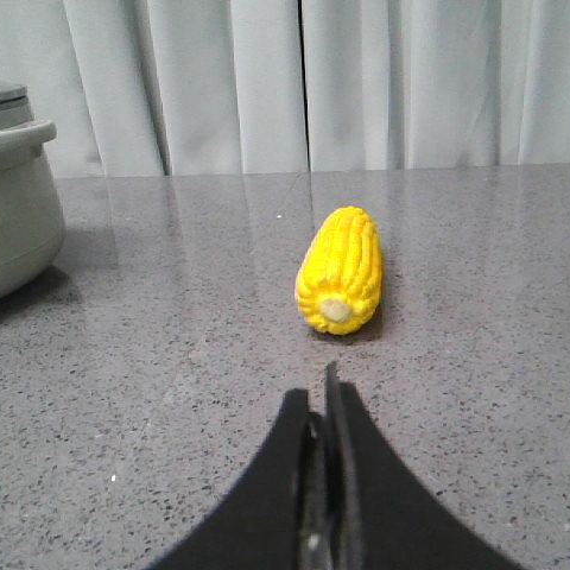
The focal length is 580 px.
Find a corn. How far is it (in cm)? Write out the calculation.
Pixel: (341, 270)
Edges: (298, 271), (382, 271)
Apparent size = 382 - 298 = 84 px
Actual size ≈ 5.2 cm
Distance from the camera = focal length × actual size / apparent size = 580 × 5.2 / 84 = 35.9 cm
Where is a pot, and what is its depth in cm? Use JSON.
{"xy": [0, 149], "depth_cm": 35.9}
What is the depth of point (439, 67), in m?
0.705
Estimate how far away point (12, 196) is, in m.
0.394
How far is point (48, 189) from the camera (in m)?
0.435
